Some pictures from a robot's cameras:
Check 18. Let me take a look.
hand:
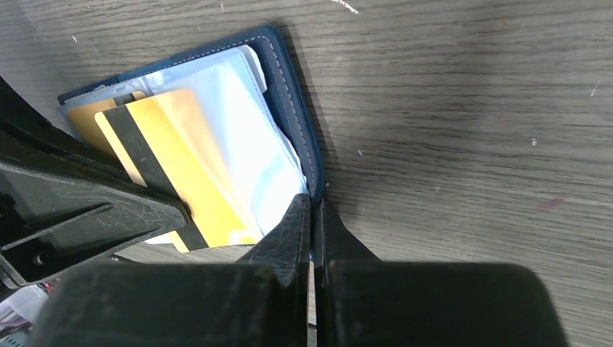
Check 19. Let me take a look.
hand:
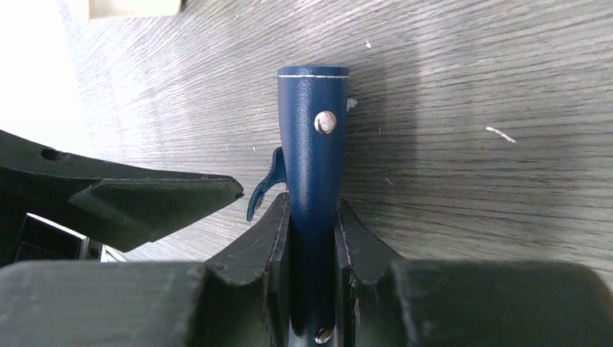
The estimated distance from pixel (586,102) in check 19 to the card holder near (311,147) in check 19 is 3.0 inches.
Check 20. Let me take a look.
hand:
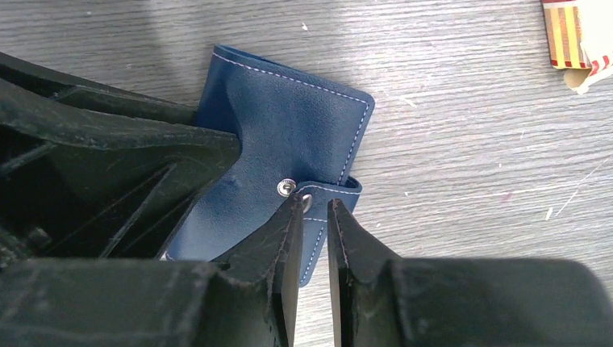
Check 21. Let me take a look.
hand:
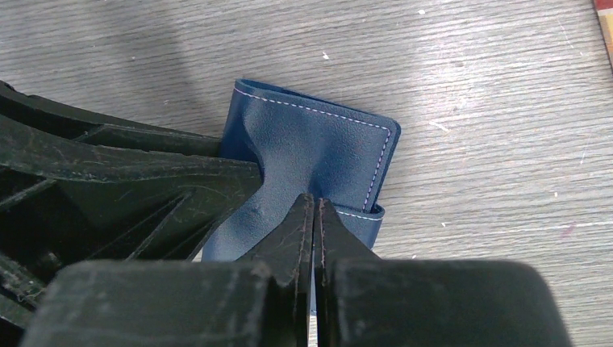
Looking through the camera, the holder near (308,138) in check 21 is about 5.9 inches away.
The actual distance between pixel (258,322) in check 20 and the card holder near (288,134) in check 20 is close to 4.1 inches.
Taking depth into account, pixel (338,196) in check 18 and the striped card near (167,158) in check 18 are 3.3 inches apart.
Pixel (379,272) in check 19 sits 2.9 inches from the camera.
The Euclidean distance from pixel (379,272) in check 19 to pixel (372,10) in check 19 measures 4.1 inches.
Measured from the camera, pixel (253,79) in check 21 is 6.3 inches away.
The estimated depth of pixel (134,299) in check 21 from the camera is 1.3 inches.
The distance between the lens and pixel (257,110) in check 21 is 5.7 inches.
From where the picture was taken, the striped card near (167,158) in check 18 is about 6.6 inches away.
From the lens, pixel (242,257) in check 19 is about 3.4 inches away.
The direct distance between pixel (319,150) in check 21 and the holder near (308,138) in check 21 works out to 0.3 inches.
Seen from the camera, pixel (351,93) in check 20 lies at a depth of 5.9 inches.
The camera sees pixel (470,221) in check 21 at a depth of 6.9 inches.
